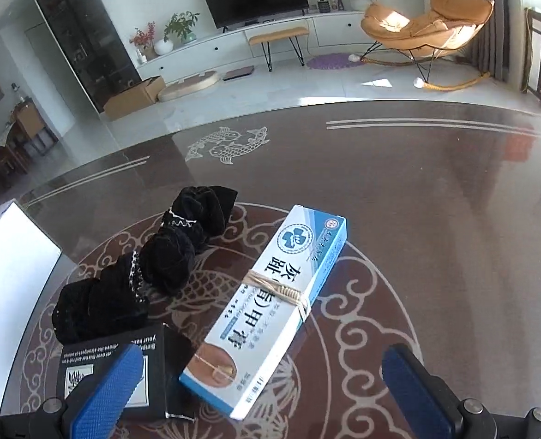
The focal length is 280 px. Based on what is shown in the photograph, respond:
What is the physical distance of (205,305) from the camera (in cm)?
19.0

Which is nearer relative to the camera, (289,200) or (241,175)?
(289,200)

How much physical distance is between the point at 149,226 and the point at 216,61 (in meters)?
2.572

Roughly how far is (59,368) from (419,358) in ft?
0.777

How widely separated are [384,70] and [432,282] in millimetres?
2036

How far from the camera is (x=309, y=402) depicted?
130mm

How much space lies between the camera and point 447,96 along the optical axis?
1358 millimetres

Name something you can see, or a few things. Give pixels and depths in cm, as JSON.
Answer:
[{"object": "black box", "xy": [165, 376], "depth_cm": 12.7}, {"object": "blue-and-white box", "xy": [270, 310], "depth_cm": 15.1}]

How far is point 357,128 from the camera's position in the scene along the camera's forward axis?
30.0 cm

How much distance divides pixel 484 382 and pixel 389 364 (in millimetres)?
84

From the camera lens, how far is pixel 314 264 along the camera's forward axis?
16.4 cm

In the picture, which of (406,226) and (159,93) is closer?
(406,226)

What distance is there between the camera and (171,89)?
91.56 inches

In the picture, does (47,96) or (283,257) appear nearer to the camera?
(283,257)

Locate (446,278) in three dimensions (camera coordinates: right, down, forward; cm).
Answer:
(11.6, 3.4, 15.9)

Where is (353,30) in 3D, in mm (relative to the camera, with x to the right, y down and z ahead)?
(696, -1621, 1936)

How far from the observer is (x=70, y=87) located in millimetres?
3085

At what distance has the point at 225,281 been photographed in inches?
7.89
